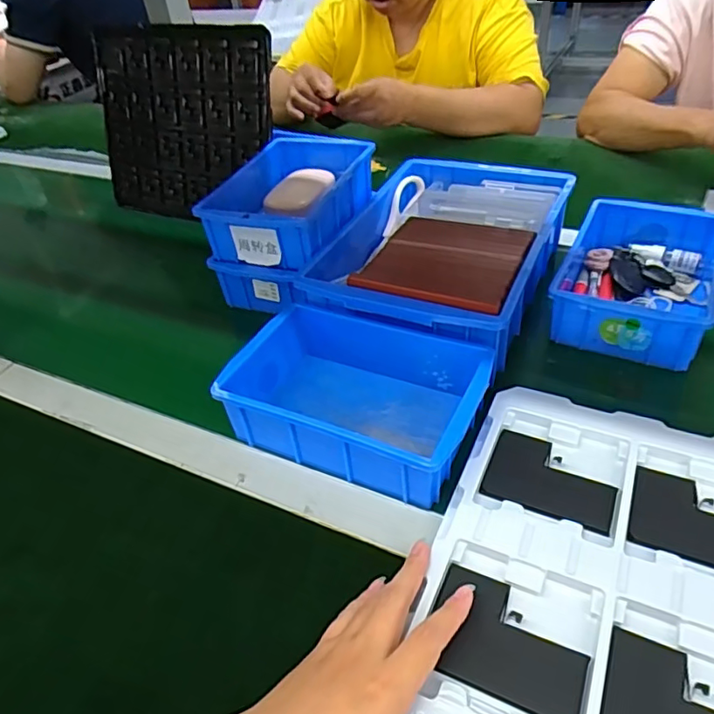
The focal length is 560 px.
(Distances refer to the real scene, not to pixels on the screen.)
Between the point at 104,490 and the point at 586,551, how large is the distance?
0.368 metres

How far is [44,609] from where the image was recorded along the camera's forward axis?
405mm

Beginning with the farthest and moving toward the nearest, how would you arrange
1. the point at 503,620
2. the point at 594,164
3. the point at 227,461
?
1. the point at 594,164
2. the point at 227,461
3. the point at 503,620

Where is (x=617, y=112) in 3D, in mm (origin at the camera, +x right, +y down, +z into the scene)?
(393, -370, 852)

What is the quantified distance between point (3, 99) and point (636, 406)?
1880mm

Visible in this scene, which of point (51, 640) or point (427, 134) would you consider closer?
point (51, 640)

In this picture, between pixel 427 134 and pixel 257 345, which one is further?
pixel 427 134

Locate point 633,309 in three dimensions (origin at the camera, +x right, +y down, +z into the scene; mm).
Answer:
(244, -42, 500)

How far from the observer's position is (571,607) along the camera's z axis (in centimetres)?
34.7

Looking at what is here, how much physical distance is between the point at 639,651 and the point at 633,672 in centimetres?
1.3

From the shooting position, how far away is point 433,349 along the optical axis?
1.622 feet

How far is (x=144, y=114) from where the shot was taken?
2.810 ft

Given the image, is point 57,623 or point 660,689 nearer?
point 660,689

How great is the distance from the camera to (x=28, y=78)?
1.565 meters

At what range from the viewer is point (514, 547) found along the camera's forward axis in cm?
37.5

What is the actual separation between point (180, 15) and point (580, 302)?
27.59 inches

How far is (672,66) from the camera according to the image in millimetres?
911

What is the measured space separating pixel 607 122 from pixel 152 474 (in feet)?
2.704

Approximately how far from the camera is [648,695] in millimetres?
309

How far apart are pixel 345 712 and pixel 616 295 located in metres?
0.485

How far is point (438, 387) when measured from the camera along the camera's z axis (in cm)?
51.8

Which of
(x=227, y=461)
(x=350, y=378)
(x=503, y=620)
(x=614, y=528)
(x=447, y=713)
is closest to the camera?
(x=447, y=713)

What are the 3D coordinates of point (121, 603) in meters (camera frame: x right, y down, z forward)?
(-0.167, 0.175, 0.401)
